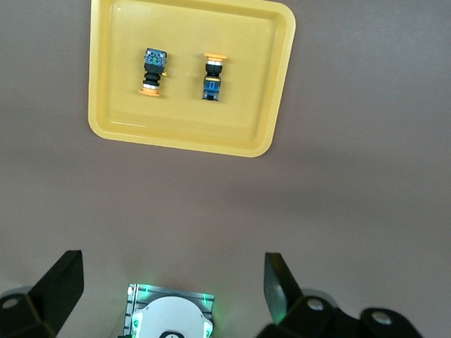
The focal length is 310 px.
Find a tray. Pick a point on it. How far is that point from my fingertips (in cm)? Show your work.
Where the fingertips would meet: pixel (177, 260), depth ≈ 16.4 cm
Tray: pixel (136, 17), depth ≈ 52.7 cm
Ahead = object depth − fingertip depth = 52.7 − 16.4 = 36.3 cm
Right of the fingertips ≈ -9.4 cm
Down from the fingertips ≈ -28.4 cm
Distance = √(ahead² + right² + down²) = √(36.3² + (-9.4)² + (-28.4)²) = 47.0 cm
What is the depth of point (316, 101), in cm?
56.5
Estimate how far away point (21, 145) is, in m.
0.60
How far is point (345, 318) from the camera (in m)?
0.10
